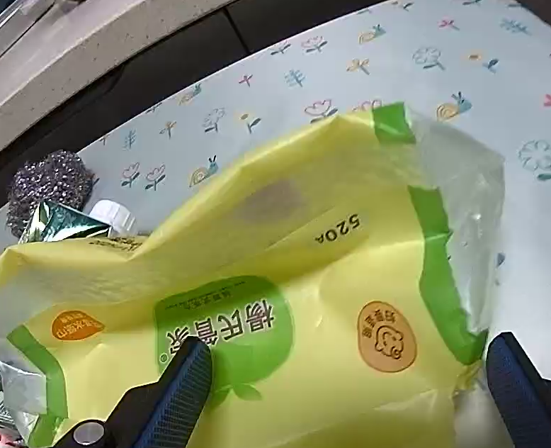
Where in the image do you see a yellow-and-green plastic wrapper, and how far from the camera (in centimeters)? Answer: 275,321, 12 centimeters
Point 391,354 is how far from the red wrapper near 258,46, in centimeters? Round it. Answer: No red wrapper in view, so I can't say.
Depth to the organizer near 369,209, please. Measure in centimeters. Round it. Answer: I'd need a view that shows the organizer, and this one doesn't.
